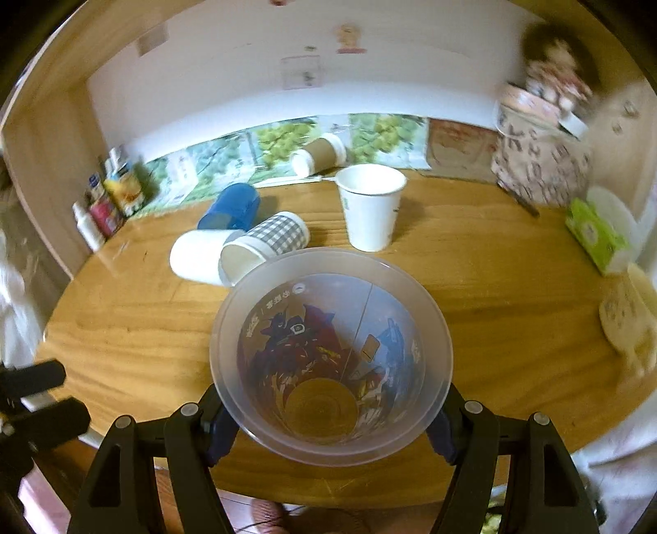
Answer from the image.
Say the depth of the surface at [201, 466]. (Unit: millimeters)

roughly 48 mm

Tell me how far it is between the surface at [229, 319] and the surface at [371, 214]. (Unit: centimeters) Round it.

roughly 20 cm

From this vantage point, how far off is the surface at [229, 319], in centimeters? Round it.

roughly 8 cm

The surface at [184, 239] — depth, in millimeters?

roughly 256 mm

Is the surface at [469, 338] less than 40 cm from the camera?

yes

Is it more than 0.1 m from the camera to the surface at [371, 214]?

yes

